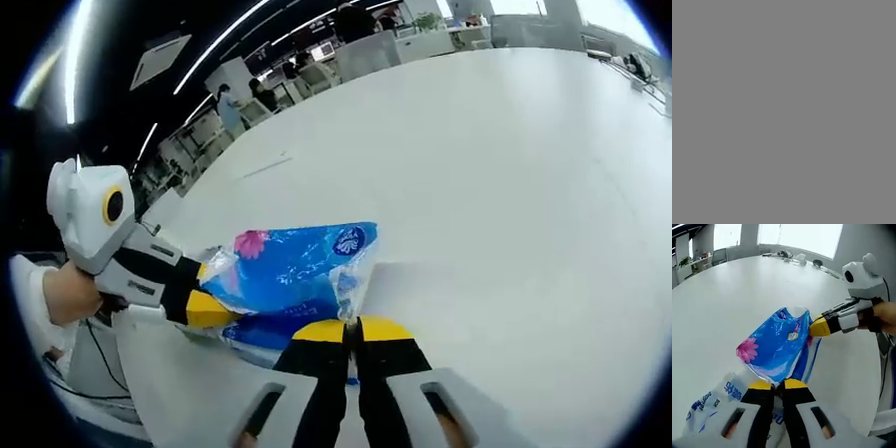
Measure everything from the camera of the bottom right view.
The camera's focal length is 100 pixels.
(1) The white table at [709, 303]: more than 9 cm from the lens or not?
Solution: Yep
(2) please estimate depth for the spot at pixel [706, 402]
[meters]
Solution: The spot at pixel [706, 402] sits about 0.08 m away.
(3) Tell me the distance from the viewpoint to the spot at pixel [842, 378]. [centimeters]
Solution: I'd estimate 16 cm.
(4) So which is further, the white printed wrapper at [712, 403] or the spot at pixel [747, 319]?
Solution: Probably the spot at pixel [747, 319].
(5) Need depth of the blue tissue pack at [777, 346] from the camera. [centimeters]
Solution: 14 cm or so.
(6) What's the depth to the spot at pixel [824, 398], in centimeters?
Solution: I'd say 13 cm.
